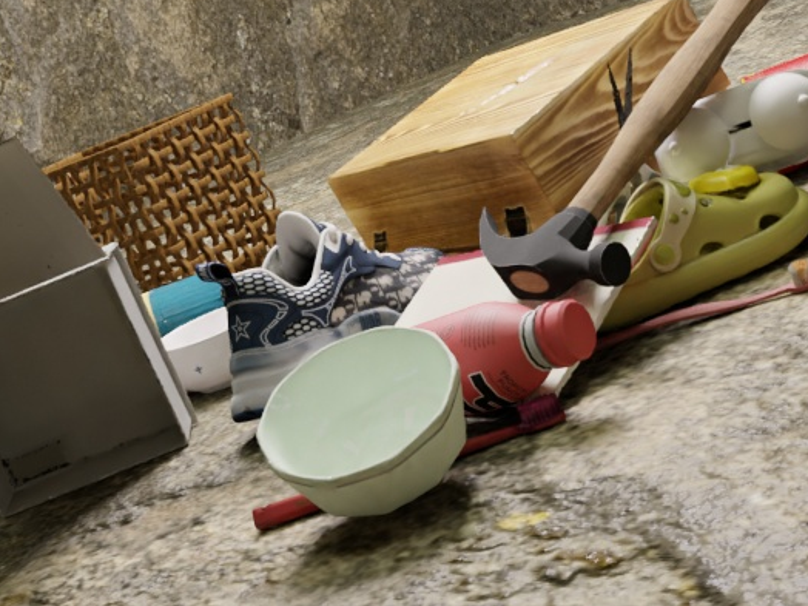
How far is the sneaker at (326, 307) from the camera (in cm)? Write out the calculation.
Edge pixels: (231, 400), (442, 252)
Physical size across the line of sight ~ 19.5 cm
Apparent size = sqrt((442 - 231)**2 + (400 - 252)**2) = 258 px
Focal length ~ 1410 px
Depth = focal length * physical size / apparent size = 1410 * 19.5 / 258 = 106.6 cm
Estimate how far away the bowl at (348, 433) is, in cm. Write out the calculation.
Edge pixels: (258, 421), (465, 421)
Physical size across the line of sight ~ 11.4 cm
Apparent size = 465 - 258 = 207 px
Depth = focal length * physical size / apparent size = 1410 * 11.4 / 207 = 77.7 cm
